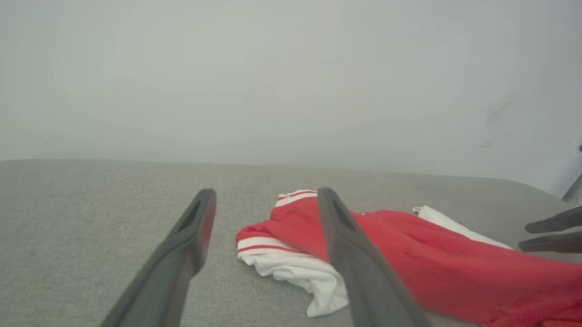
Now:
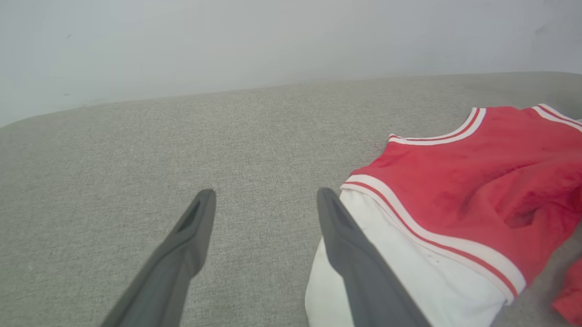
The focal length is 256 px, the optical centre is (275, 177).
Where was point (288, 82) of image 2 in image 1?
[262, 160]
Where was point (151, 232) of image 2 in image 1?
[74, 297]
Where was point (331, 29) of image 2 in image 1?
[304, 122]
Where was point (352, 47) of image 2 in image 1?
[322, 139]
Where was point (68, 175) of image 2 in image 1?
[14, 225]
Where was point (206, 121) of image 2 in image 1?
[169, 190]
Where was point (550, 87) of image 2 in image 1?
[492, 193]
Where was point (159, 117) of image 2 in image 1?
[125, 179]
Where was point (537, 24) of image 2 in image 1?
[484, 137]
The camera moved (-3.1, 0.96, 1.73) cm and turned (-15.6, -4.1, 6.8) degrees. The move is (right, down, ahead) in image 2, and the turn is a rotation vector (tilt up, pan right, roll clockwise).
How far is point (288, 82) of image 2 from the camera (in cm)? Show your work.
In image 1: (262, 160)
Lens distortion: small
Without the rotation = (262, 160) rotated by (15.6, 4.1, -6.8) degrees = (274, 88)
Parallax in x = 274 - 288 = -14 px
Pixels from centre = 274 - 275 = -1 px
Depth = (focal length * move right - pixels from centre * move ahead) / parallax = (256 * (-3.1) - (-1) * 1.73) / (-14) = (-793.6 - (-1.73)) / (-14) = -791.87 / (-14) = 56.6 cm
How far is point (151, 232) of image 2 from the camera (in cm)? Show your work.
In image 1: (74, 297)
Lens distortion: too large to triangulate
Depth ≈ 19.6 cm
